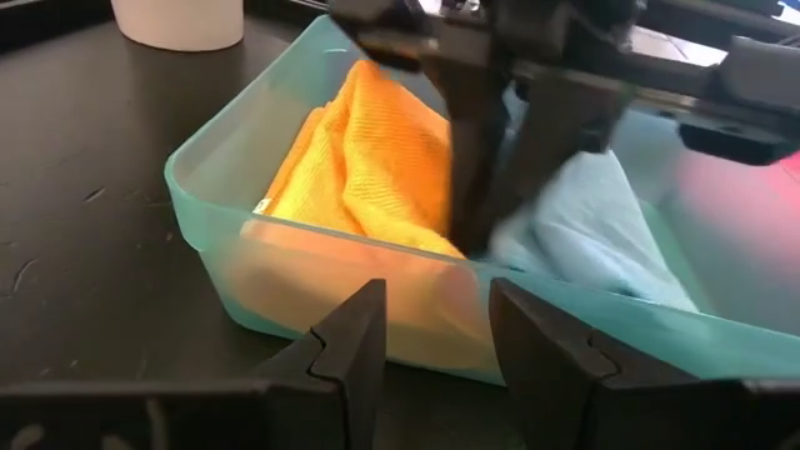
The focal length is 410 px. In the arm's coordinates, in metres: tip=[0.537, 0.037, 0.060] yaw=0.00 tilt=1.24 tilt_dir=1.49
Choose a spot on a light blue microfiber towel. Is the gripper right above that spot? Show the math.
Light blue microfiber towel: pixel (576, 238)
Where the gripper would land: (399, 400)
Gap right in the picture ~ 0.061 m
Gap up in the picture ~ 0.048 m
Picture right, in the arm's axes = (cos(yaw), sin(yaw)) = (cos(0.00), sin(0.00)) = (1.000, 0.000)
Picture up, in the arm's axes = (-sin(yaw), cos(yaw)) = (0.000, 1.000)
Move = gap right * picture right + gap up * picture up = 0.061 * (1.000, 0.000) + 0.048 * (0.000, 1.000) = (0.061, 0.048) m
Target = tip + move = (0.537, 0.037) + (0.061, 0.048) = (0.598, 0.085) m
Distance to move = sqrt(0.061**2 + 0.048**2) = 0.078 m
Lined up (within 0.02 m)? 0.078 >= 0.02, so no
